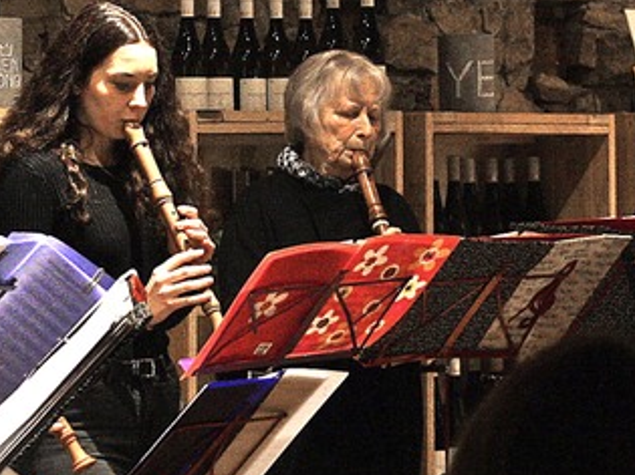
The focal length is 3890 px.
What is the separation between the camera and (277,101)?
9107mm

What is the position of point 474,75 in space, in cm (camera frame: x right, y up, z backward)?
(39, 40, -966)

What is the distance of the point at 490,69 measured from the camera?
974 centimetres

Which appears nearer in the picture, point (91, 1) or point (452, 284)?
point (452, 284)

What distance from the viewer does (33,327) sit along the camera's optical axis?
18.9 ft

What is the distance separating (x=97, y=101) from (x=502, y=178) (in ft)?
11.5

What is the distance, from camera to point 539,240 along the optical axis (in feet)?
19.7

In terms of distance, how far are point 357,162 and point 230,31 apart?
210cm

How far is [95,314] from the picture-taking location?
226 inches

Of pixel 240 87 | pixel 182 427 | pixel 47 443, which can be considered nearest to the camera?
pixel 182 427

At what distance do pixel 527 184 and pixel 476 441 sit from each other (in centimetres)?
745

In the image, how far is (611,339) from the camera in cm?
296

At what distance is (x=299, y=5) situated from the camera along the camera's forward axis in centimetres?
969

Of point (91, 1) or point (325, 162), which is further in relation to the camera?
point (91, 1)

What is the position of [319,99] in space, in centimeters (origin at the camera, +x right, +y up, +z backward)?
(0, 27, -762)

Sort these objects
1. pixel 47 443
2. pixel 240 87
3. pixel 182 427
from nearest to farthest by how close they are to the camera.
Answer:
pixel 182 427, pixel 47 443, pixel 240 87

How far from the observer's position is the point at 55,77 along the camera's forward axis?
692cm

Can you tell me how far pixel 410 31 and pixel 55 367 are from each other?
185 inches

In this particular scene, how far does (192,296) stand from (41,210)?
352 mm

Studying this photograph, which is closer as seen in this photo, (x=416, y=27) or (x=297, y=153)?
(x=297, y=153)

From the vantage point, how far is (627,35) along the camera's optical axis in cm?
1091

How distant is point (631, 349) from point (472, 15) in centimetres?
764

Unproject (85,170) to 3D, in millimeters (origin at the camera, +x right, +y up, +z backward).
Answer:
(-407, 119, -6852)
